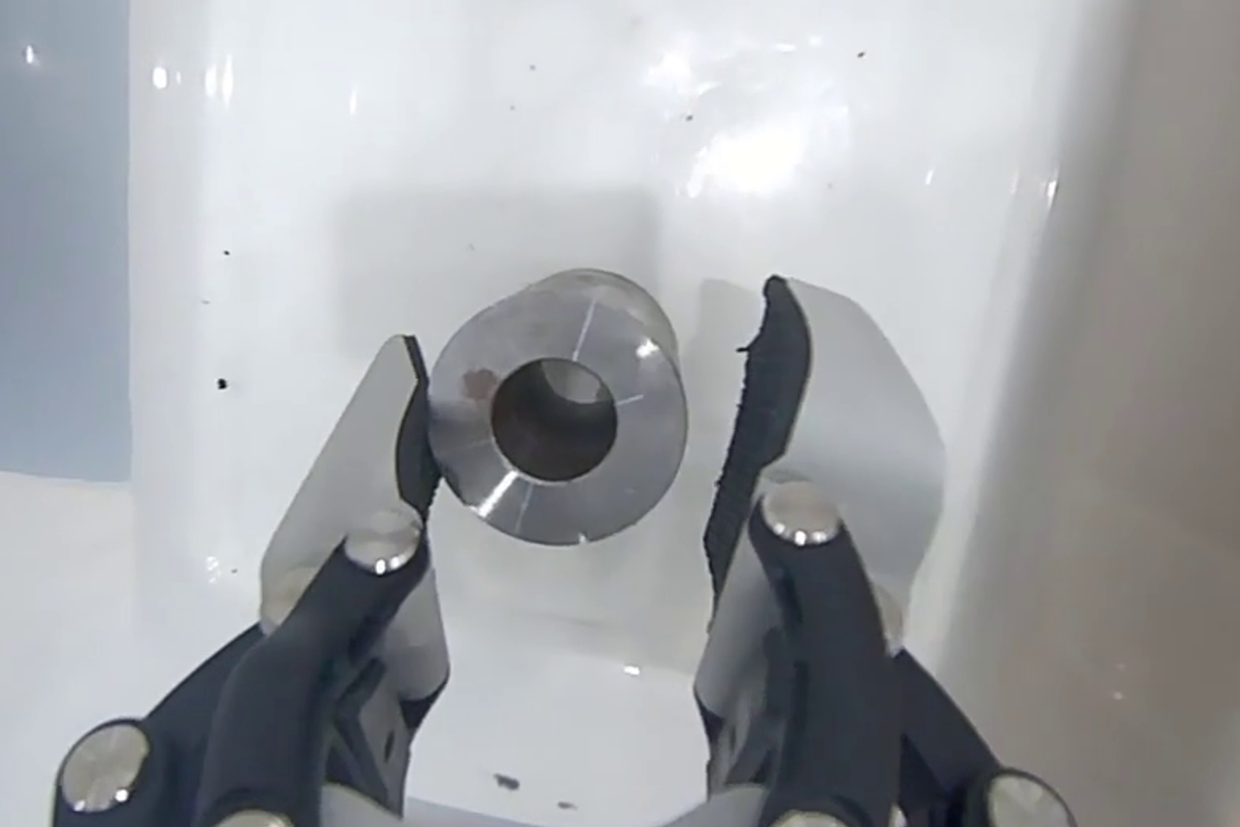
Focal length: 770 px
**Would you mind estimating how wide the steel sleeve is? A rough figure will do.**
37 mm

**Where along the depth axis is the steel sleeve, counting from the camera? A rough figure will do.**
116 mm

